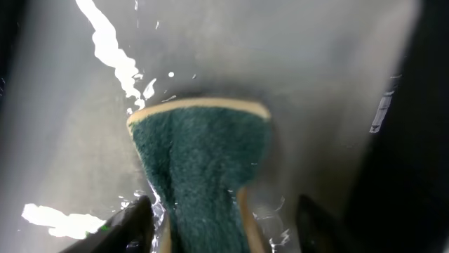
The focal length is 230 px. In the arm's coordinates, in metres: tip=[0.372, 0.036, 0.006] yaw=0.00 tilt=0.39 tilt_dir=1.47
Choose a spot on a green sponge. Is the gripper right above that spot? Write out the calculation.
Green sponge: pixel (203, 161)
Where the gripper would land: (222, 207)
Error right in the image ≈ -0.008 m
Error up in the image ≈ 0.019 m
Image right, in the arm's axes = (cos(yaw), sin(yaw)) = (cos(0.00), sin(0.00)) = (1.000, 0.000)
Image up, in the arm's axes = (-sin(yaw), cos(yaw)) = (0.000, 1.000)
Move = error right · image right + error up · image up = -0.008 · (1.000, 0.000) + 0.019 · (0.000, 1.000) = (-0.008, 0.019) m
Goal = tip + move = (0.372, 0.036) + (-0.008, 0.019) = (0.364, 0.055) m
Distance to move = √((-0.008)² + 0.019²) = 0.021 m
Lined up (within 0.02 m)? 0.021 ≥ 0.02, so no
